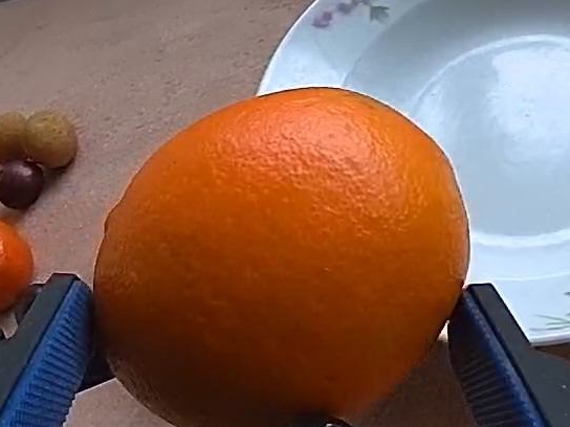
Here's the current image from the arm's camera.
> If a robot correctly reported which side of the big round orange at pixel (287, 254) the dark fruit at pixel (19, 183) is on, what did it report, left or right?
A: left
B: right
A
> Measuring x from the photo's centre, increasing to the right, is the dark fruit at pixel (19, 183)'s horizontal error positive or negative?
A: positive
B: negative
B
